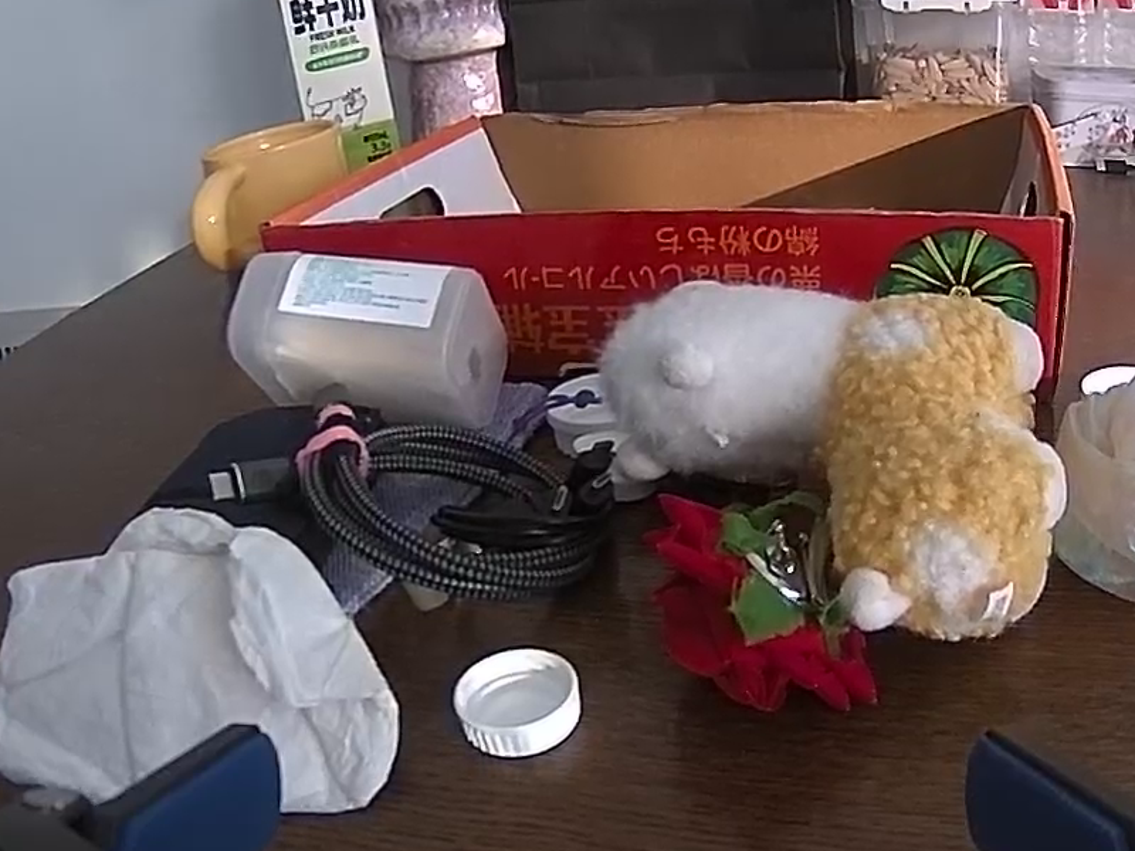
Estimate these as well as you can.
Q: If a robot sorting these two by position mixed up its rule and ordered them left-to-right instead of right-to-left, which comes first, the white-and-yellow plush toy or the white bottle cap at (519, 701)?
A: The white bottle cap
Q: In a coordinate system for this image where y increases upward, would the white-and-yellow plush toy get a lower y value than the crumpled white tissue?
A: No
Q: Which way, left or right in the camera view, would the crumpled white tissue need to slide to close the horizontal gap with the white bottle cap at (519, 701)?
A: Right
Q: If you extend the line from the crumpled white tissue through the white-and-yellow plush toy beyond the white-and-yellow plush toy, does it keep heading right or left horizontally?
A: Right
